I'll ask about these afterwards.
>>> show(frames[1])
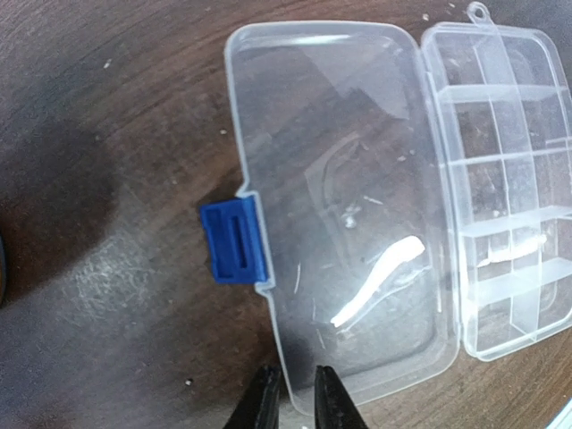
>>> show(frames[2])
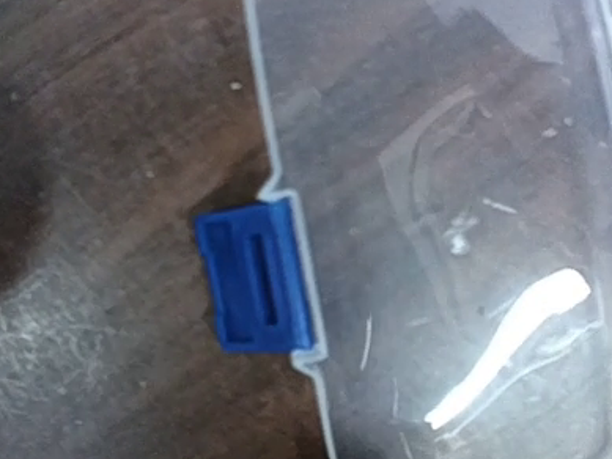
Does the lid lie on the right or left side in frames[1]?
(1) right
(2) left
(1) right
